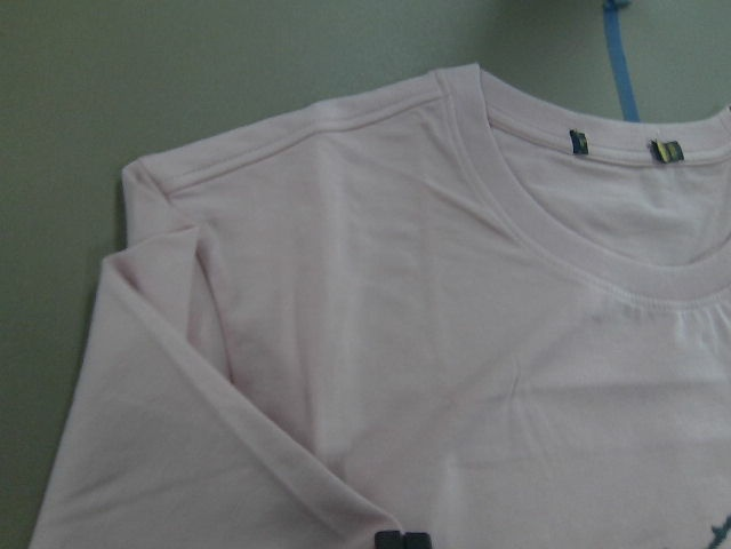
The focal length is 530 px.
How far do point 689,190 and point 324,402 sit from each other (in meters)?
0.207

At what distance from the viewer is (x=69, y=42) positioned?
0.633 ft

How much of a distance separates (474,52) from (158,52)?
0.138m

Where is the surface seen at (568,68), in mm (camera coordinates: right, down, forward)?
(99, -102, 259)

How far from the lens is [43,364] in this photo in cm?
16.3

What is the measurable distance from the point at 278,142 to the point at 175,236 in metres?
0.054

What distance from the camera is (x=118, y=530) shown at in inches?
6.16

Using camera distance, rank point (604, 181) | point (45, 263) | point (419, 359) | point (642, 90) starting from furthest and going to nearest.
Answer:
1. point (642, 90)
2. point (604, 181)
3. point (419, 359)
4. point (45, 263)

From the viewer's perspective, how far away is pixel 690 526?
20.9 cm

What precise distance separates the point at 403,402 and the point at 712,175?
0.202m

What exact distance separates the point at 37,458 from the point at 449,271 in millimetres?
152

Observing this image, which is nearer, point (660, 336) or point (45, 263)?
point (45, 263)

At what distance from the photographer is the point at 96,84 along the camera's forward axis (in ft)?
0.629

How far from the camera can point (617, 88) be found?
0.265m

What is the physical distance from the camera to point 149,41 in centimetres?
20.2

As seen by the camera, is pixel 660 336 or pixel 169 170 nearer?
pixel 169 170

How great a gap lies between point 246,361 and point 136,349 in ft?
0.115

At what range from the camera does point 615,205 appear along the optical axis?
244mm

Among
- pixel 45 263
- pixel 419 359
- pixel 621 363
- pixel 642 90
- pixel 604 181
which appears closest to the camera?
pixel 45 263

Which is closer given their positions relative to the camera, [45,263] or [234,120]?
[45,263]

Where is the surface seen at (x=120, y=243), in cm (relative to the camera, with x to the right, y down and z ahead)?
(-8.3, -1.2, 17.9)

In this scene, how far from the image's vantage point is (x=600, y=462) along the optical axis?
8.09 inches

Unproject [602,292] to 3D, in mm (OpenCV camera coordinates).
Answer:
(102, 6, 229)
